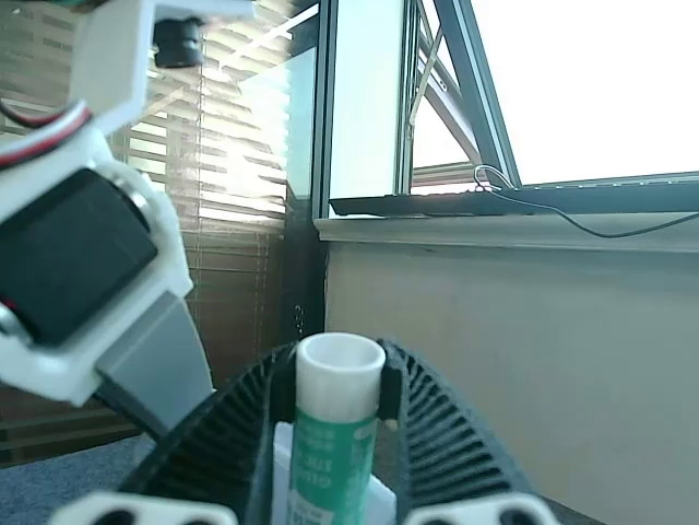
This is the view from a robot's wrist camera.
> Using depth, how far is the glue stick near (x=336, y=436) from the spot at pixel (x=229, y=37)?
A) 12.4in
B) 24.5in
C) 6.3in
B
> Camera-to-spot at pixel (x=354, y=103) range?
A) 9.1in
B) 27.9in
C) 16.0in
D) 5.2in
B
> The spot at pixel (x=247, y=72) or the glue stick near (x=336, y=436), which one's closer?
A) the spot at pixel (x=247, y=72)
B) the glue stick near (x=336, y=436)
B
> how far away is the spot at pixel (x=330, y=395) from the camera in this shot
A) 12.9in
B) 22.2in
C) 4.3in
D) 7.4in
C
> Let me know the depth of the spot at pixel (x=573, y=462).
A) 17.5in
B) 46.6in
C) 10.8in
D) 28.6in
A
